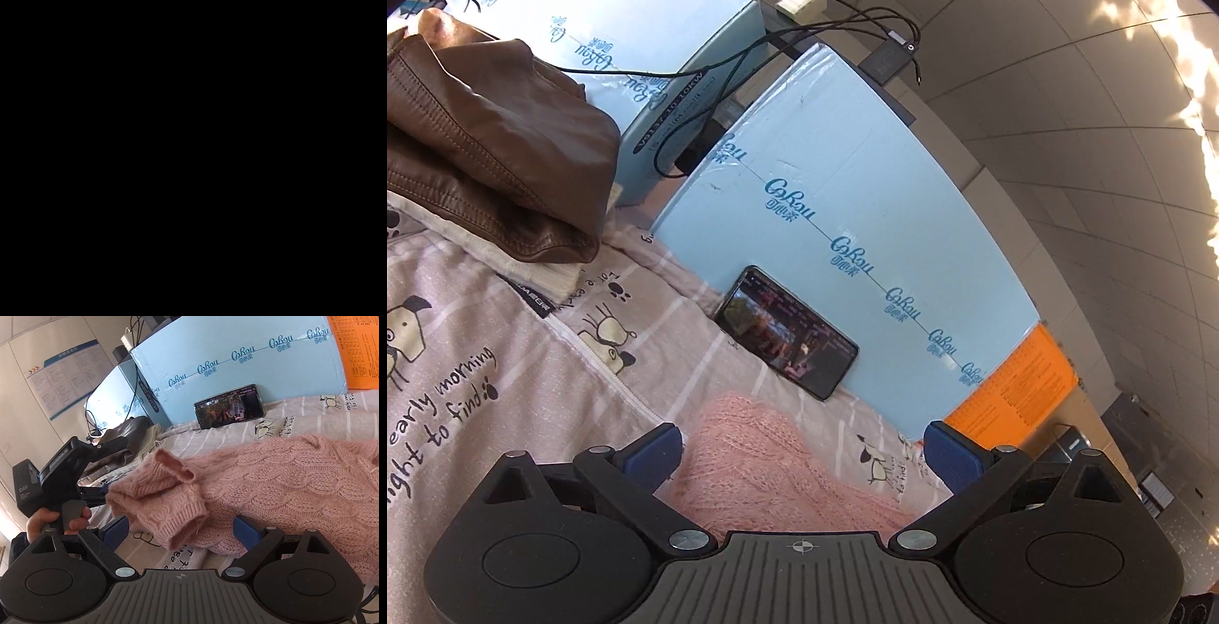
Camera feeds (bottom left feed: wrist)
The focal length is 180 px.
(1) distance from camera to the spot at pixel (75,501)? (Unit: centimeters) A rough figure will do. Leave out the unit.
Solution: 23
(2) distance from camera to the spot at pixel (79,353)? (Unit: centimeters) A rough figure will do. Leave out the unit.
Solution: 188
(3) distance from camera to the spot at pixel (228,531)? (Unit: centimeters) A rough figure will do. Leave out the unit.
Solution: 15
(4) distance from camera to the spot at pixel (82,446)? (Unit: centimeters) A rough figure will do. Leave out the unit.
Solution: 19
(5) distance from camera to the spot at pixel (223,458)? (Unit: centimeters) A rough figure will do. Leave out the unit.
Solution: 20
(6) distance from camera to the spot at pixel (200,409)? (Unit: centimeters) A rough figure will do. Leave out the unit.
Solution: 45
